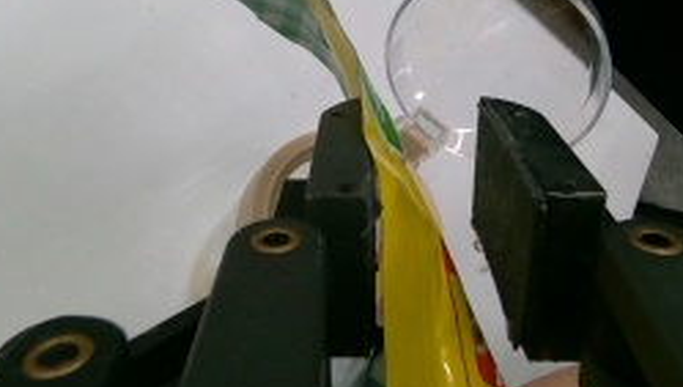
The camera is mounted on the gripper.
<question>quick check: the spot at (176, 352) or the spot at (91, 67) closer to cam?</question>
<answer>The spot at (176, 352) is the nearer one.</answer>
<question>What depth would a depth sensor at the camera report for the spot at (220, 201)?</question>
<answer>Looks like 303 mm.</answer>
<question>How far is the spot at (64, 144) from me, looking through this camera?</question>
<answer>Maybe 281 mm.</answer>
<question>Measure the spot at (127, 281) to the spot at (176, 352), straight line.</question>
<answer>Straight line: 212 mm.</answer>
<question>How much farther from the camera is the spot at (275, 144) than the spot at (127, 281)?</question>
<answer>About 54 mm.</answer>
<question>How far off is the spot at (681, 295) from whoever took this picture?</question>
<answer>64 mm, roughly.</answer>
